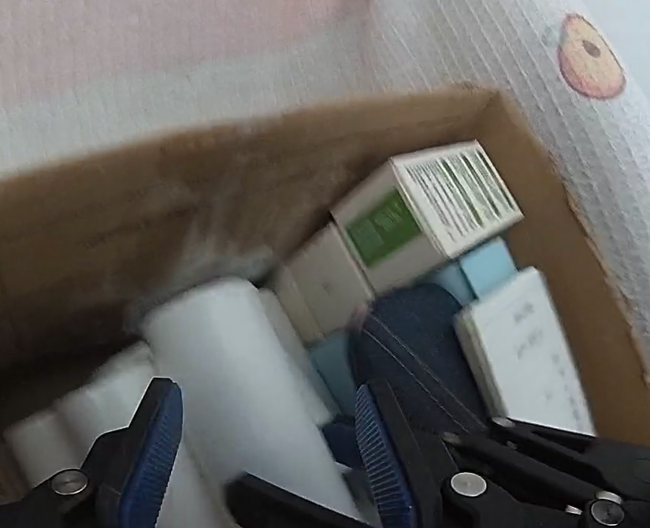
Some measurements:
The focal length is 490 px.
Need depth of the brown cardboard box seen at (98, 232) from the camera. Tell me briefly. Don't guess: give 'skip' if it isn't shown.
0.125m from the camera.
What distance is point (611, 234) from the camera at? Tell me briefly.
Roughly 0.226m from the viewpoint.
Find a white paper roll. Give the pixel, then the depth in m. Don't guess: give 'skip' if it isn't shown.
(239, 414), 0.142m
